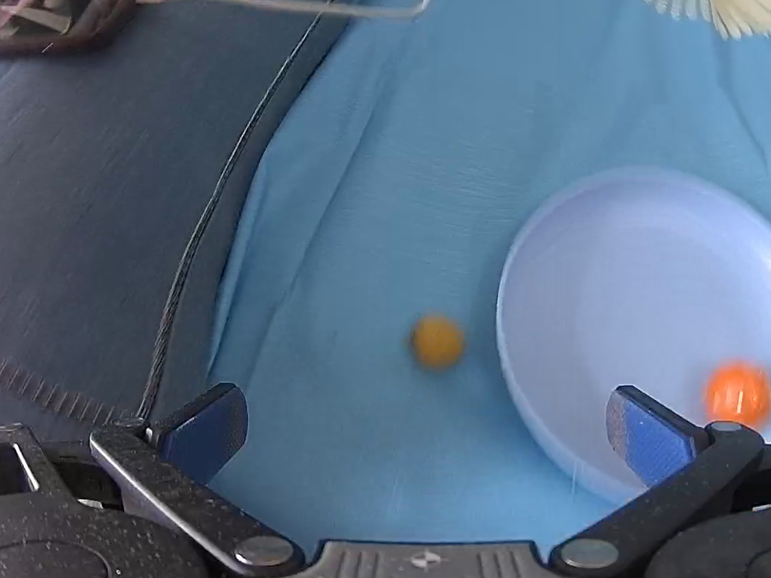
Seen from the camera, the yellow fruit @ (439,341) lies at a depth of 0.283 metres.
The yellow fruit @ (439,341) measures 0.028 metres across.
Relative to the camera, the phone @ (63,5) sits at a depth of 0.208 metres.
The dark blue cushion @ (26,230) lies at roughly 0.184 metres from the camera.
